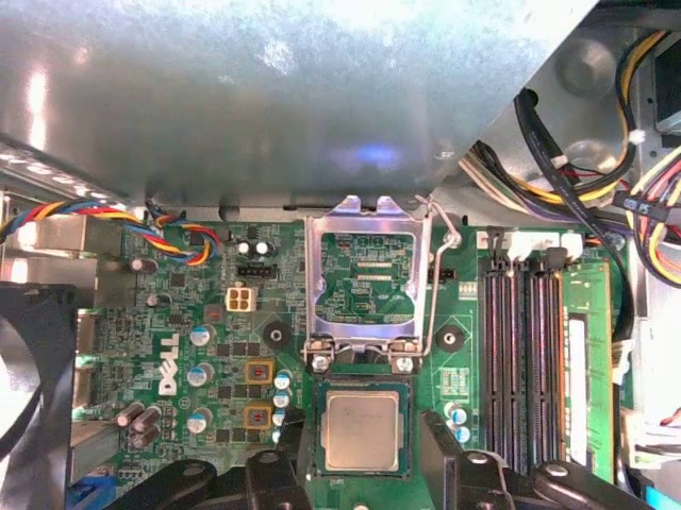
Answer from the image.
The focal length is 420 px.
Does the gap between the lens and the green board @ (214, 352) exceed 28 centimeters?
Answer: no
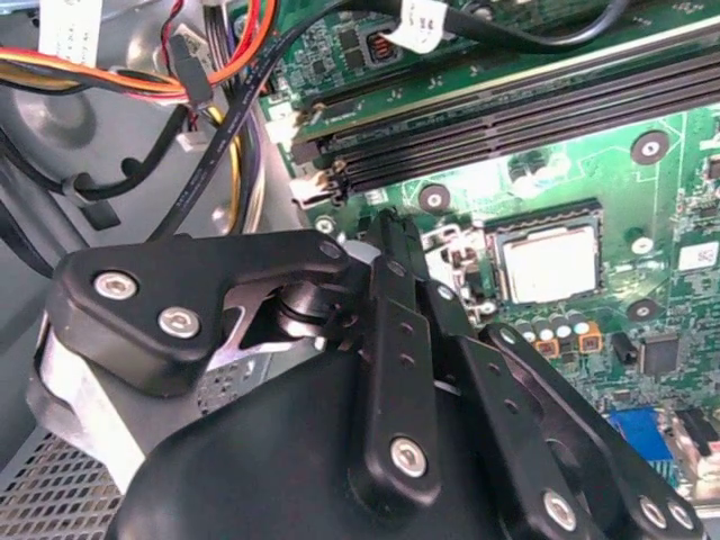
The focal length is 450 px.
Does the gap between the lens and the surface at (600, 371) exceed 40 centimeters?
Answer: no
